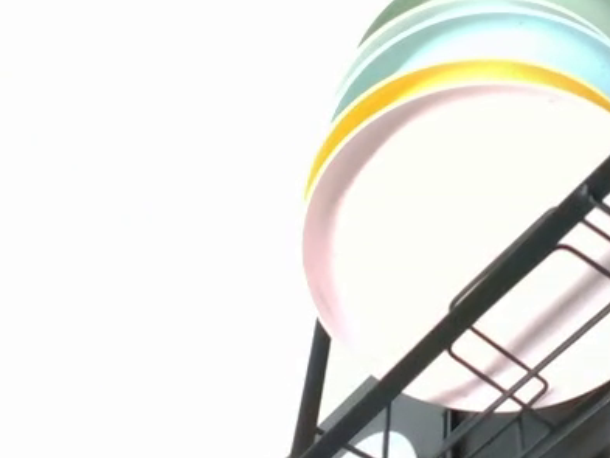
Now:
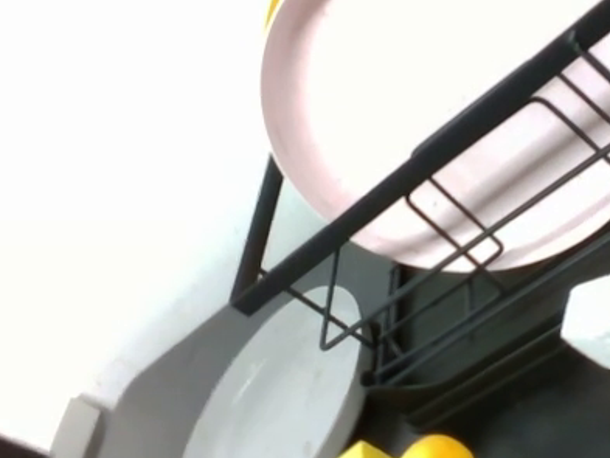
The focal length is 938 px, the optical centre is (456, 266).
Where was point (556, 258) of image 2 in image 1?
[600, 390]
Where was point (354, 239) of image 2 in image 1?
[404, 392]
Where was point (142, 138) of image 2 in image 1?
[197, 307]
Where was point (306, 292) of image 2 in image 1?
[362, 446]
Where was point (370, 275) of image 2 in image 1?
[423, 420]
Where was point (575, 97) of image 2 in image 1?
[598, 238]
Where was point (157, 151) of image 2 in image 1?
[212, 317]
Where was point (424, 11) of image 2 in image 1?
[448, 175]
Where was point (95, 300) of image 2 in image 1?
out of view
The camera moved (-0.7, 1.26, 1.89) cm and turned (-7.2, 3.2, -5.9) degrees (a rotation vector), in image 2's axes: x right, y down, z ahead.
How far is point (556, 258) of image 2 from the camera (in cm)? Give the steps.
Match in image 1: (600, 390)
Lens distortion: small
Corrected for the turn = (600, 390) rotated by (7.2, -3.2, 5.9) degrees = (538, 282)
Shift in y = 282 - 258 = 24 px
Pixels from centre = 282 - 266 = 16 px
Depth = (focal length * move down - pixels from centre * move ahead) / shift = (938 * 1.26 - 16 * 1.89) / 24 = (1181.88 - 30.24) / 24 = 1151.64 / 24 = 48.0 cm
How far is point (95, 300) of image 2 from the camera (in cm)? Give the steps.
Match in image 1: out of view, so can't triangulate
Estimated depth ≈ 86.3 cm
